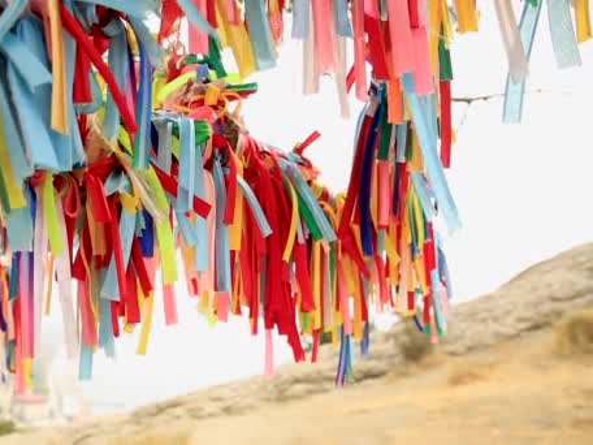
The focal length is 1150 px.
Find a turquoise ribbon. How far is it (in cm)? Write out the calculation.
Position in the image: (431, 155)
Endpoints: (406, 74), (454, 230)
Apparent size = sqrt((454 - 406)**2 + (230 - 74)**2) = 163 px
True size ~ 19.3 cm
Distance from the camera = focal length * true size / apparent size = 1150 * 19.3 / 163 = 136.2 cm
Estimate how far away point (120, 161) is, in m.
1.53
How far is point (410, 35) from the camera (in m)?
1.29
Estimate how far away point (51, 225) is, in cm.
137.3
